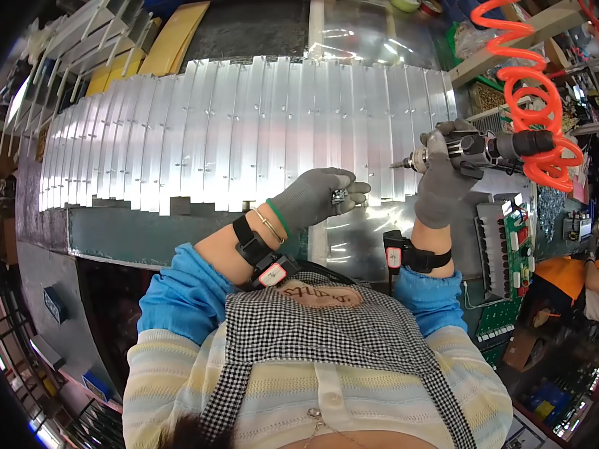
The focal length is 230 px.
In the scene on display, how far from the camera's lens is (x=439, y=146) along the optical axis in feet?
0.707

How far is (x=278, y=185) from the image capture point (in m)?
0.391

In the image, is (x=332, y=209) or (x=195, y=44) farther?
(x=195, y=44)

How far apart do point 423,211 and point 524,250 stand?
1.558ft

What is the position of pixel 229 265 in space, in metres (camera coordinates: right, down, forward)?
(-0.092, 0.053, 0.289)

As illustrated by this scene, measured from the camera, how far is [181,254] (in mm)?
273

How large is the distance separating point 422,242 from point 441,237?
0.028 meters

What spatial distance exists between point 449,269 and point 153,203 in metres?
0.537

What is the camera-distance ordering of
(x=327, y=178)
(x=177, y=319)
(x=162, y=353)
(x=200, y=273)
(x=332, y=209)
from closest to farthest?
1. (x=162, y=353)
2. (x=177, y=319)
3. (x=200, y=273)
4. (x=327, y=178)
5. (x=332, y=209)

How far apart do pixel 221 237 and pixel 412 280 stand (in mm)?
282

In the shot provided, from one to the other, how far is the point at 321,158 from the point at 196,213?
0.303m

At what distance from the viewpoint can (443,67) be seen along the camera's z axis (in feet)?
1.561

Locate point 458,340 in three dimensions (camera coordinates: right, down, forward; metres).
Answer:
(0.200, 0.151, 0.215)

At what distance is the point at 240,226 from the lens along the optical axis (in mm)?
302

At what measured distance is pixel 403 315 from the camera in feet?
0.816

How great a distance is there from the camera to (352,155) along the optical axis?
390mm

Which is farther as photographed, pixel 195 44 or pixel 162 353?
pixel 195 44

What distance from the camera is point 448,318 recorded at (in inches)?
10.07

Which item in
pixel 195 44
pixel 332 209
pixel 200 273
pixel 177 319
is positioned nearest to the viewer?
pixel 177 319

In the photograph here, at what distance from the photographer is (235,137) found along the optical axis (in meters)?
0.383

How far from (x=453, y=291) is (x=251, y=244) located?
30.4 cm

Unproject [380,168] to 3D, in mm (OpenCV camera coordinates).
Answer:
(148, -104, 394)

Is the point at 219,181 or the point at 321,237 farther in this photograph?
the point at 321,237
